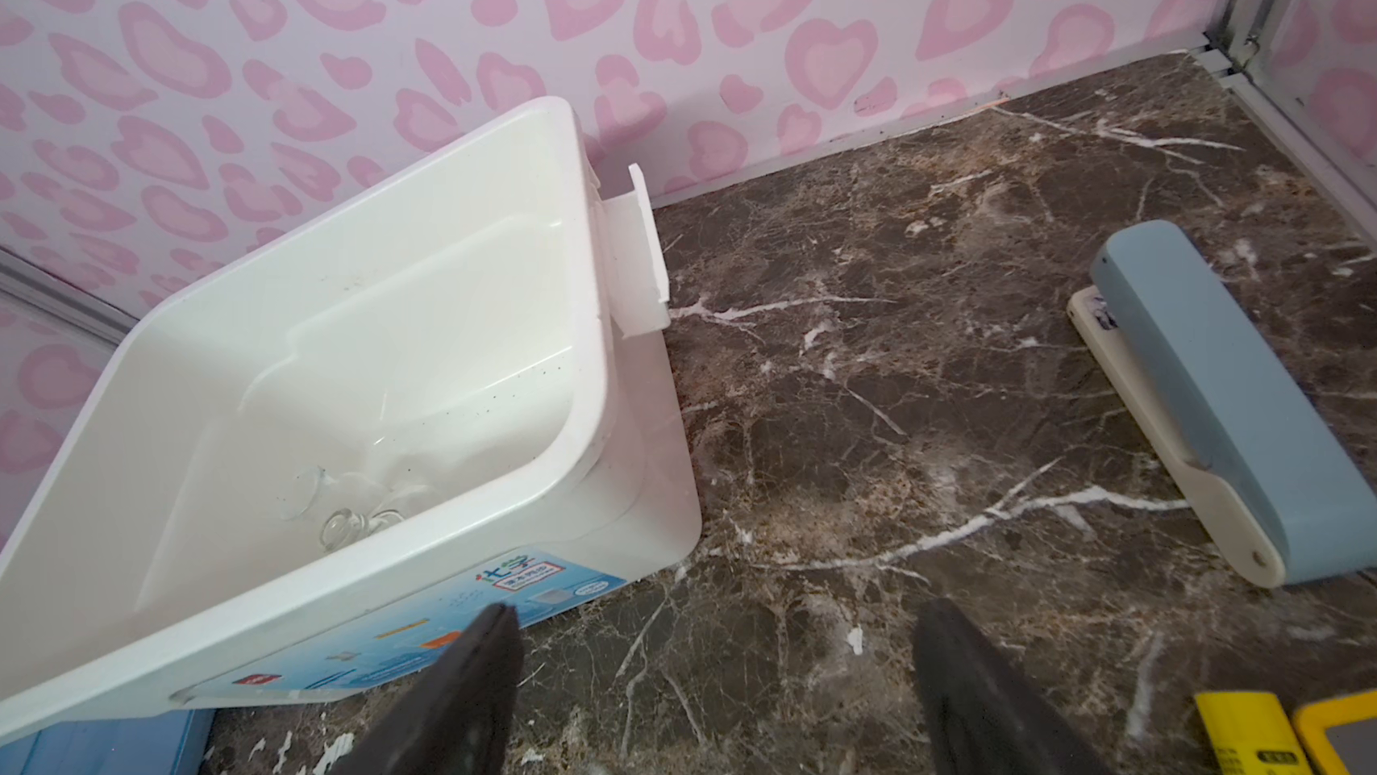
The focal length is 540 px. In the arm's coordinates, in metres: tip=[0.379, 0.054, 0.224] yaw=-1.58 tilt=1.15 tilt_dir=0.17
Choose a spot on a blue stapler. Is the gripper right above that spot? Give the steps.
Blue stapler: at (1284, 503)
Where the gripper would land: (871, 712)
Gap right in the image ≈ 0.170 m
Gap up in the image ≈ 0.055 m
Image right, in the arm's axes = (cos(yaw), sin(yaw)) = (cos(-1.58), sin(-1.58)) = (-0.009, -1.000)
Image up, in the arm's axes = (-sin(yaw), cos(yaw)) = (1.000, -0.009)
Move = gap right * image right + gap up * image up = 0.170 * (-0.009, -1.000) + 0.055 * (1.000, -0.009) = (0.053, -0.170) m
New position = tip + move = (0.379, 0.054) + (0.053, -0.170) = (0.432, -0.116) m
Length of the move = sqrt(0.053^2 + (-0.170)^2) = 0.178 m
Lined up (within 0.02 m)? 0.178 >= 0.02, so no
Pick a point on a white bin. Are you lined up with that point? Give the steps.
White bin: at (403, 345)
Where the gripper would land: (871, 712)
Gap right in the image ≈ -0.301 m
Gap up in the image ≈ 0.221 m
Image right, in the arm's axes = (cos(yaw), sin(yaw)) = (cos(-1.58), sin(-1.58)) = (-0.009, -1.000)
Image up, in the arm's axes = (-sin(yaw), cos(yaw)) = (1.000, -0.009)
Move = gap right * image right + gap up * image up = -0.301 * (-0.009, -1.000) + 0.221 * (1.000, -0.009) = (0.224, 0.299) m
New position = tip + move = (0.379, 0.054) + (0.224, 0.299) = (0.603, 0.353) m
Length of the move = sqrt(0.224^2 + 0.299^2) = 0.374 m
Lined up (within 0.02 m)? 0.374 >= 0.02, so no
